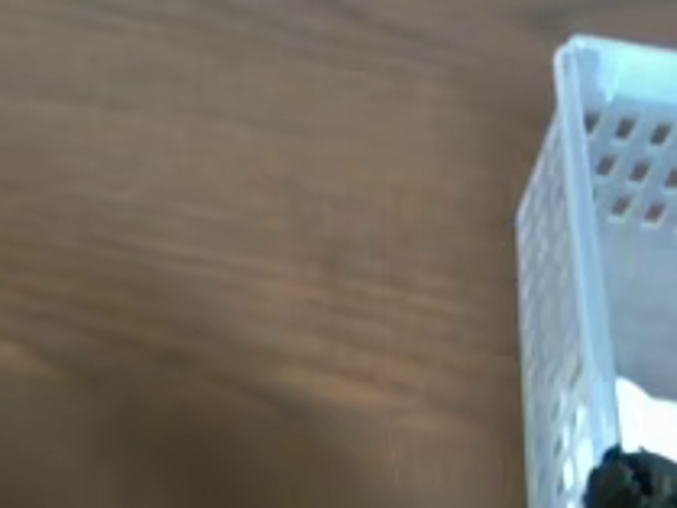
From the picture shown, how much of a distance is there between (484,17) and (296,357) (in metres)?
0.236

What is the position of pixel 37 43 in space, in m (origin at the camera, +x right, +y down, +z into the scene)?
(-0.143, -0.100, 0.484)

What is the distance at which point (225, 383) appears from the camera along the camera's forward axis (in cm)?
39.5

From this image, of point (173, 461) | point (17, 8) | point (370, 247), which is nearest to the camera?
point (173, 461)

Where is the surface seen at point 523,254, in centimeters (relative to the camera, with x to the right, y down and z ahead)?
(7.0, -0.1, 45.2)

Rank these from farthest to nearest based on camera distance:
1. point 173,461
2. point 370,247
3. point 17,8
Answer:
point 17,8
point 370,247
point 173,461

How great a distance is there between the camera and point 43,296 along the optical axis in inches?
15.69

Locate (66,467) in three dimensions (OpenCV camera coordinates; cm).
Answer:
(-9.3, 7.4, 35.9)

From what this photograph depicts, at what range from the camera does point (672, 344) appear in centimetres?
45.1

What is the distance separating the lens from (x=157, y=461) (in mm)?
369

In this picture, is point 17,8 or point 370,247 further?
point 17,8

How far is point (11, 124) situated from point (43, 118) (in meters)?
0.015

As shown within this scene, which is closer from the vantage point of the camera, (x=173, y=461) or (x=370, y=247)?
(x=173, y=461)

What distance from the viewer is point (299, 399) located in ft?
1.307

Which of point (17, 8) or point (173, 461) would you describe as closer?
point (173, 461)

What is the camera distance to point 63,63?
479 millimetres

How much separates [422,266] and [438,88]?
0.109 m

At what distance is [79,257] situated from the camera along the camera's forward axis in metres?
0.414

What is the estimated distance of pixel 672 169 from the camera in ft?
1.480

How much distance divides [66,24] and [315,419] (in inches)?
9.22

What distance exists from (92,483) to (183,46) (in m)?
0.231

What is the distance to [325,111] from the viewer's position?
1.620 feet

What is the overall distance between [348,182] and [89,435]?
165 millimetres
